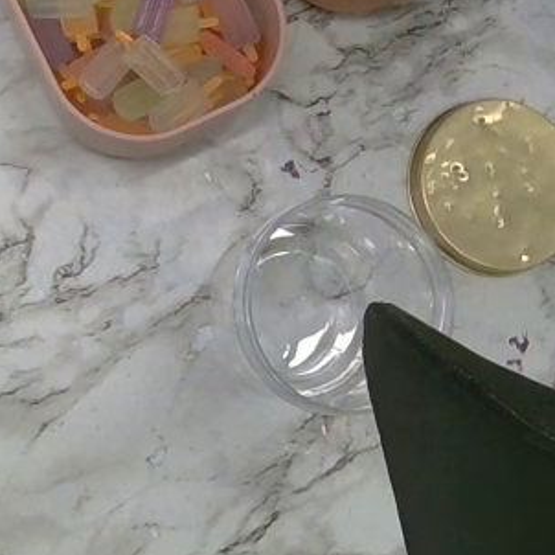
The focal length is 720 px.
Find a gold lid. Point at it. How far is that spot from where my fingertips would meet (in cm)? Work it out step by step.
Where the fingertips would meet: pixel (147, 319), depth ≈ 14.9 cm
Gold lid: pixel (495, 186), depth ≈ 33.6 cm
Ahead = object depth − fingertip depth = 33.6 − 14.9 = 18.7 cm
Right of the fingertips ≈ 15.4 cm
Down from the fingertips ≈ -3.8 cm
Straight-line distance = √(ahead² + right² + down²) = √(18.7² + 15.4² + (-3.8)²) = 24.5 cm
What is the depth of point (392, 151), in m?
0.343
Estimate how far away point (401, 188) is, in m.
0.341
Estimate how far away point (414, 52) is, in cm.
35.2
